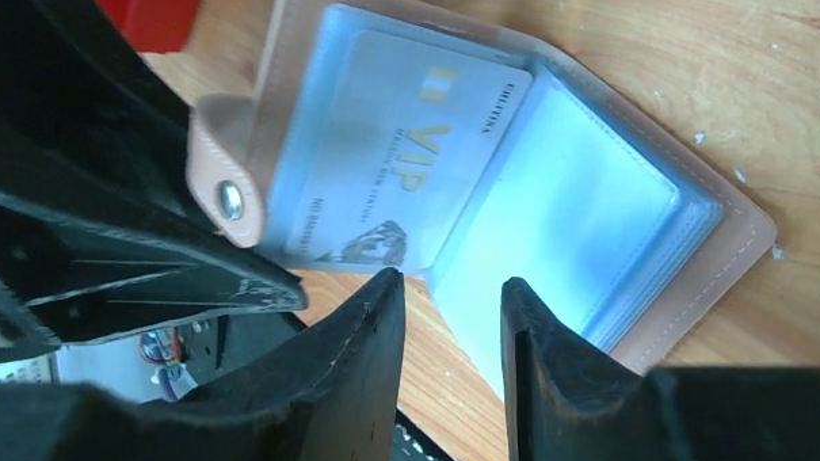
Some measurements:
Panning which way, right or left, would bring the tan cover seen at [237, 128] through the centre of the view before it exits?

Left

Suppose a robot drags the card holder seen at [574, 202] a little to the left. Relative to the image, is that away from the centre or toward the centre?

Toward the centre

